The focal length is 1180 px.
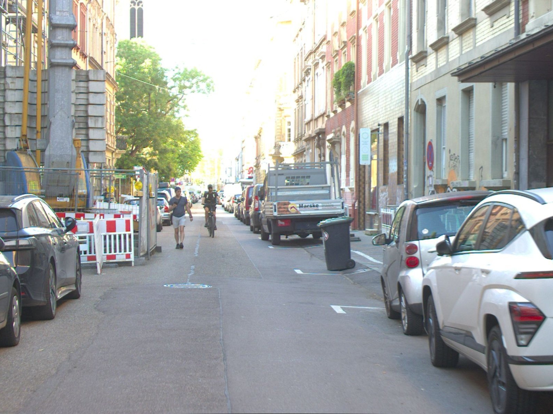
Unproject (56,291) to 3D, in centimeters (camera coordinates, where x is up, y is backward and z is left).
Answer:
(-99, -1400, 261)

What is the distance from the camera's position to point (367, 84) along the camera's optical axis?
149ft

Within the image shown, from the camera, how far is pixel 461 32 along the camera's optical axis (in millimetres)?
28070

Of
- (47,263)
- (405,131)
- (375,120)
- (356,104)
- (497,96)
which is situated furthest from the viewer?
(356,104)

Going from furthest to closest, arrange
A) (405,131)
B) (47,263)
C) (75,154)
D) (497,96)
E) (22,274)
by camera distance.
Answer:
(405,131), (75,154), (497,96), (47,263), (22,274)

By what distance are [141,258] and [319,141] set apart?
41295mm

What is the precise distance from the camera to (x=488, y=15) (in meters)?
25.2

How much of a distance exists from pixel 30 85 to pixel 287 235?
33.2ft

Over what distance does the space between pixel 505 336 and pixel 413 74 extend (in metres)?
27.7

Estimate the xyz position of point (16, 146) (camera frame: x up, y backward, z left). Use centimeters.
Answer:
(142, -2822, 620)

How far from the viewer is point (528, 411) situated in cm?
788

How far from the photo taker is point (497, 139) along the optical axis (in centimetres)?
2424

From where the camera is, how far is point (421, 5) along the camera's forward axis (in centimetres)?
3352

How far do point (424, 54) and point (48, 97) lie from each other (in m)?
10.8

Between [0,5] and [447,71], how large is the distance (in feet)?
42.2

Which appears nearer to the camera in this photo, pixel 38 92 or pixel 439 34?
pixel 38 92

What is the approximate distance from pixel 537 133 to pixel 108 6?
4654 cm

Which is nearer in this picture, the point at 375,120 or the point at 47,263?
the point at 47,263

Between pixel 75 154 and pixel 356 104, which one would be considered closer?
pixel 75 154

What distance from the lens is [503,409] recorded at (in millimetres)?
8240

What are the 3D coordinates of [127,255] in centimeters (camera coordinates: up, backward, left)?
(-100, -2464, 310)

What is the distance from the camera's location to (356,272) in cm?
2321

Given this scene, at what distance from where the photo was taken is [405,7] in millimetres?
37131
